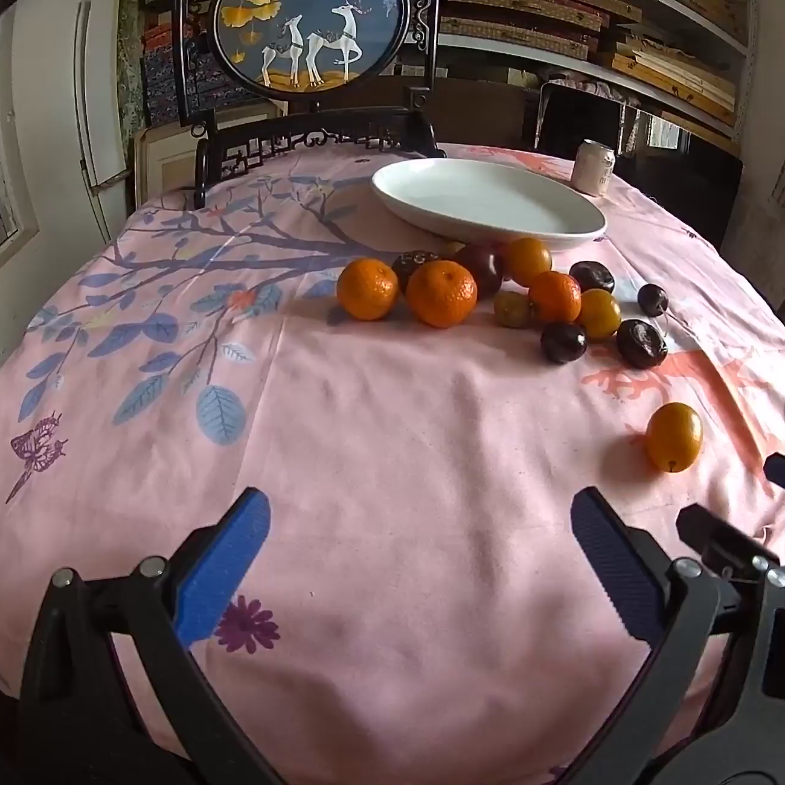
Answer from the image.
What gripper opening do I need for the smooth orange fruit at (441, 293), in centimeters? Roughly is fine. Approximately 4 centimeters.
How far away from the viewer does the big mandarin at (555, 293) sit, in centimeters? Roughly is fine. Estimated at 23 centimeters.
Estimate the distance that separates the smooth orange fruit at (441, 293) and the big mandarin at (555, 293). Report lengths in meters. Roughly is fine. ~0.07 meters
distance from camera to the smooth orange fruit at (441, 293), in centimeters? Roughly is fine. 22 centimeters or so.
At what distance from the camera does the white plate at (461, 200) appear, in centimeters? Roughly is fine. Its depth is about 40 centimeters.
